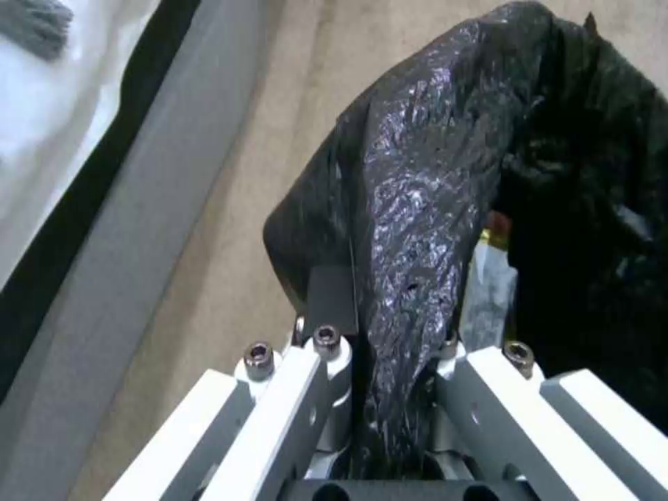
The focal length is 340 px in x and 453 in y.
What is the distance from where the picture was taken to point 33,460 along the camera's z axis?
1.305 ft

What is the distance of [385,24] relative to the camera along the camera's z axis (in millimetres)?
884

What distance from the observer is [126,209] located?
0.471 metres

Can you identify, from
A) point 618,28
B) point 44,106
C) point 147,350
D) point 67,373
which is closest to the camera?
point 44,106

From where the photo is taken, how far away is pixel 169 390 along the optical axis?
20.13 inches

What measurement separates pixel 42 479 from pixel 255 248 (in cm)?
36.1

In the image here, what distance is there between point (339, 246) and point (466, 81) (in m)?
0.062

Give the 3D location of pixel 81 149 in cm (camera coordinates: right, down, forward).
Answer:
(-25.1, -7.7, 33.3)

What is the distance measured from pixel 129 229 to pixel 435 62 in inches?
19.28

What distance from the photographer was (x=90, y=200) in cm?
39.0

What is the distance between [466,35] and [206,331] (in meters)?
0.520

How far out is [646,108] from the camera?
0.149 metres

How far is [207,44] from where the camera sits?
61.8cm

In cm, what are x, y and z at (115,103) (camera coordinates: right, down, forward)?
(-24.1, -12.3, 36.9)

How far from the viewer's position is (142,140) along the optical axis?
484mm

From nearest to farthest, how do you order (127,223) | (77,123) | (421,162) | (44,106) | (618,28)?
(421,162)
(44,106)
(77,123)
(127,223)
(618,28)

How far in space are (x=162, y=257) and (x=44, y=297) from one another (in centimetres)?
22.3

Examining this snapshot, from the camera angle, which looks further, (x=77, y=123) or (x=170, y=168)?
(x=170, y=168)

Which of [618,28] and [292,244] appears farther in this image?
[618,28]

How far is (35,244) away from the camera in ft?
1.034

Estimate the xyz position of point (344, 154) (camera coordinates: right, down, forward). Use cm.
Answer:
(0.3, -2.8, 12.9)

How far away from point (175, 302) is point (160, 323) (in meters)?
0.033

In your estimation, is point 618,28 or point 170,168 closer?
point 170,168
